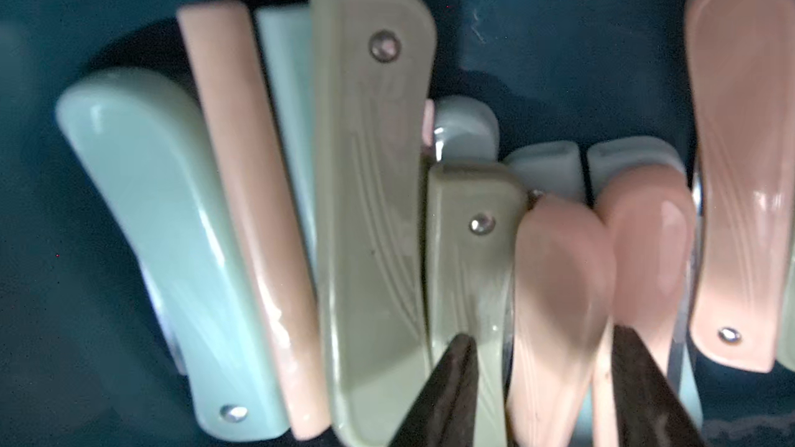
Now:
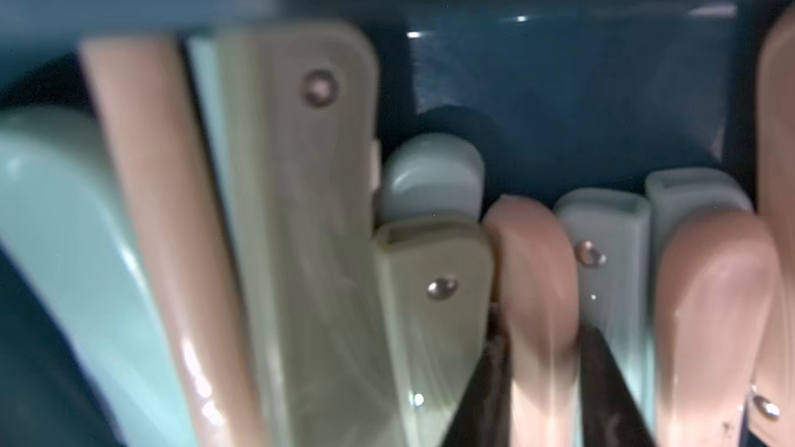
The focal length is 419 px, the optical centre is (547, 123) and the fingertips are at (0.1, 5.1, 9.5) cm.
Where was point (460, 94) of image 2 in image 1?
[470, 60]
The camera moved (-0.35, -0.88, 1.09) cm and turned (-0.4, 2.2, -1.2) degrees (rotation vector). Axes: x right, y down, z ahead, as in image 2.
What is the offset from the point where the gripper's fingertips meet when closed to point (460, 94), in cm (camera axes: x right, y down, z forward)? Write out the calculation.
Same point in image 1: (470, 60)
Lens distortion: small, but non-square pixels can throw off triangulation
Depth by eye ≈ 8.5 cm
Right of the camera = (x - centre x) * depth / focal length = (460 - 547) * 8.5 / 419 = -1.8 cm
Down from the camera = (y - centre y) * depth / focal length = (94 - 123) * 8.5 / 419 = -0.6 cm
Offset = (right, down, depth) - fingertips = (-1.8, -0.6, 8.5) - (0.1, 5.1, 9.5) = (-1.9, -5.7, -1.0) cm
Between the fingers? no
